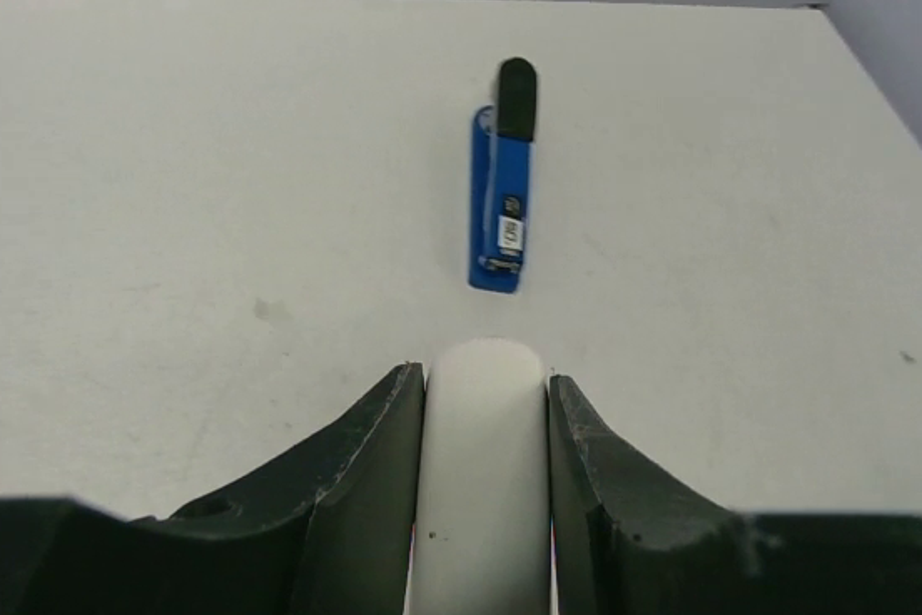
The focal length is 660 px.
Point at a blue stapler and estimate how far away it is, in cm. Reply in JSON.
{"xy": [503, 127], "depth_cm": 40.5}
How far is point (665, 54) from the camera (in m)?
0.582
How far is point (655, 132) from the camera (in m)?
0.527
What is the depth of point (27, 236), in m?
0.342
